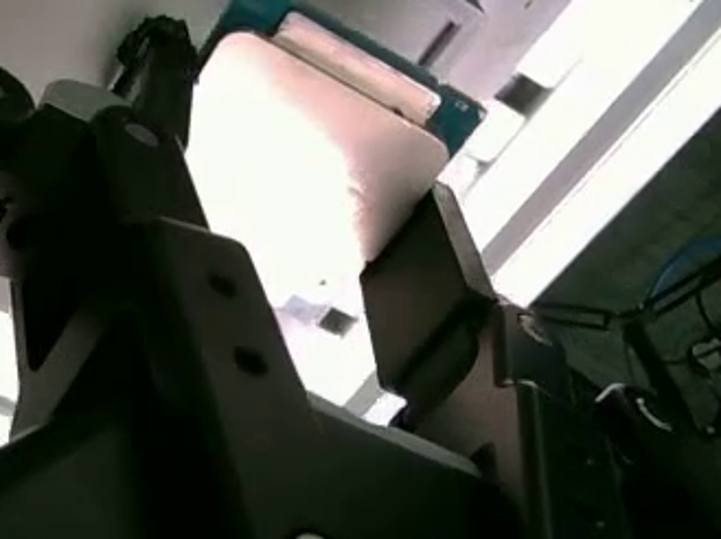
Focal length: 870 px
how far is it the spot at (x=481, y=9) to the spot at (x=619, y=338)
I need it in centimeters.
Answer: 114.9 centimetres
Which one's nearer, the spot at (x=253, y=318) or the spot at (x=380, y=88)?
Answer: The spot at (x=253, y=318)
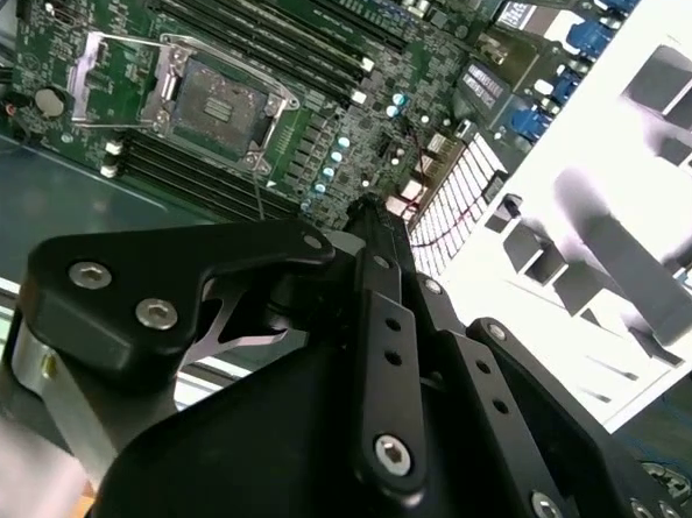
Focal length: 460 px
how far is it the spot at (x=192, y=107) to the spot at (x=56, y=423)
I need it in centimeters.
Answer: 29.8 centimetres
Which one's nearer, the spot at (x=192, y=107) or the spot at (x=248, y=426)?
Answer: The spot at (x=248, y=426)
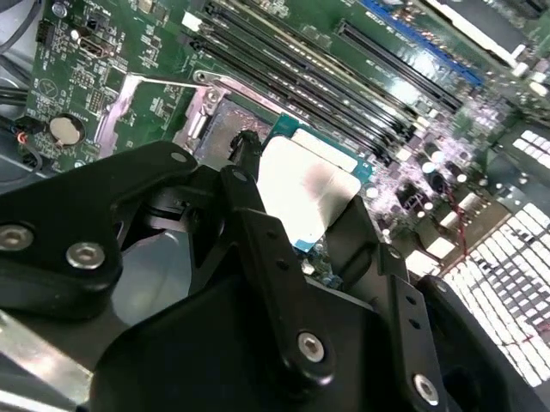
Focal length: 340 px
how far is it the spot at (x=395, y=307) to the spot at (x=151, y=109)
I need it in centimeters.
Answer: 20.1 centimetres
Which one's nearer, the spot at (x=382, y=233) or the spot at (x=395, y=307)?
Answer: The spot at (x=395, y=307)
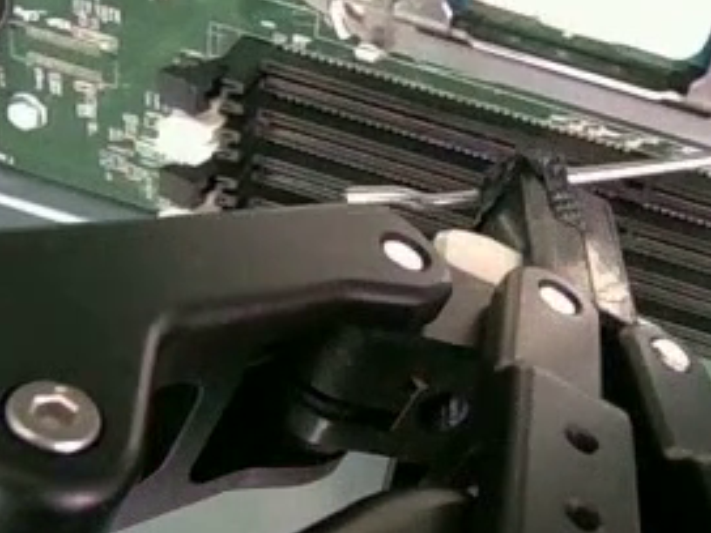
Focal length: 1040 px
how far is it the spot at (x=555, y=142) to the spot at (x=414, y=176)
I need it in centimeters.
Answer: 2.8 centimetres
